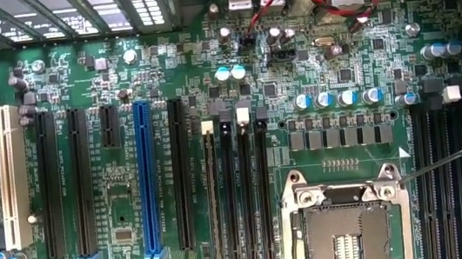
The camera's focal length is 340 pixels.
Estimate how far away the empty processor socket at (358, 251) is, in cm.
20.4
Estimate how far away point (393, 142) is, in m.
0.205
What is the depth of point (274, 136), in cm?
20.9
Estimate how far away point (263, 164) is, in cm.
20.3
